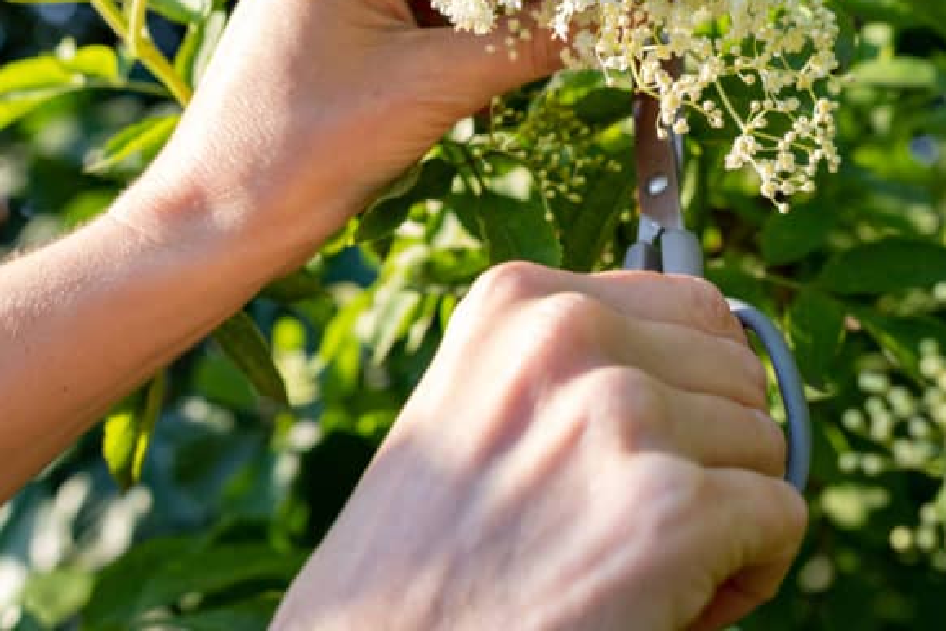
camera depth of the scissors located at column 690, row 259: 69cm
